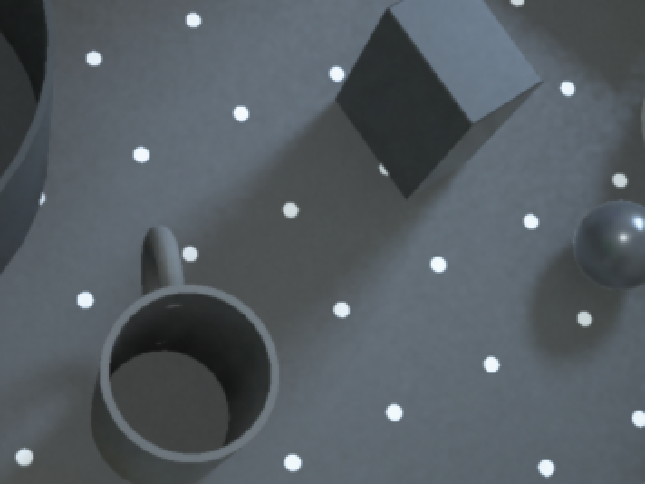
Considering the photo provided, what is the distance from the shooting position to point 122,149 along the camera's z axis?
0.57m

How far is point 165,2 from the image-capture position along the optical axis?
60.2cm

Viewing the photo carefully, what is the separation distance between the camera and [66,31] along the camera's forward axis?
0.59m

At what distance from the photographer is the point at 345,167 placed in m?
0.60

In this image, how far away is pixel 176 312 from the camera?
18.70 inches

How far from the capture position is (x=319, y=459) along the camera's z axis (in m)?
0.55

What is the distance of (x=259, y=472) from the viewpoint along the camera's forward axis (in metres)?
0.55

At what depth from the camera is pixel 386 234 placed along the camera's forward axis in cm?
59.2

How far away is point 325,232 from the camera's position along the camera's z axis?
585 mm
